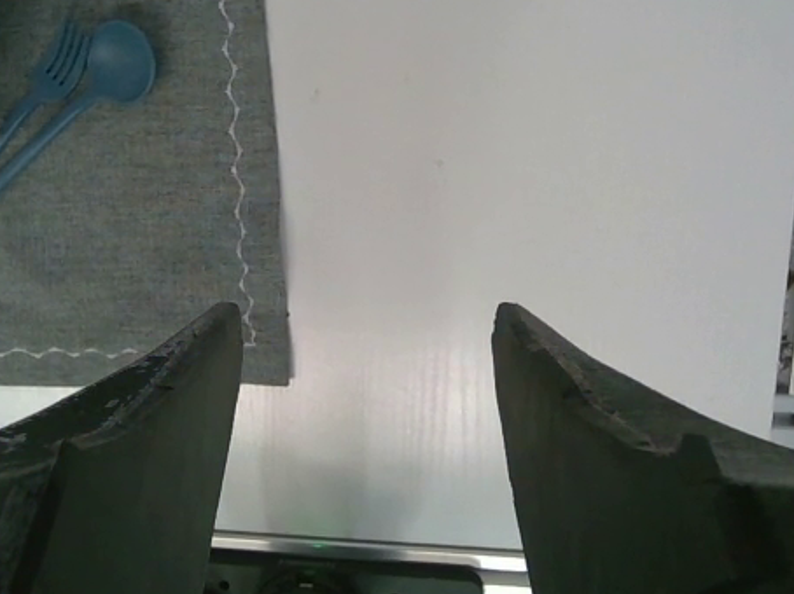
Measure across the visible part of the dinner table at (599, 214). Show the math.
True span ≈ 26.1 cm
Edge pixels: (284, 196), (792, 225)
Apparent span = √((792 − 284)² + (225 − 196)²) = 509 px
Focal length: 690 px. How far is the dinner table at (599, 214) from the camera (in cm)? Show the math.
Depth = focal length × true span ÷ apparent span = 690 × 26.1 ÷ 509 = 35.4 cm
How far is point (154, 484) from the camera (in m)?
0.088
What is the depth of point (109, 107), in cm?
36.7
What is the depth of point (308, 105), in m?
0.356
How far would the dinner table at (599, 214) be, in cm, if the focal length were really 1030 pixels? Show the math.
Depth = focal length × true span ÷ apparent span = 1030 × 26.1 ÷ 509 = 52.8 cm
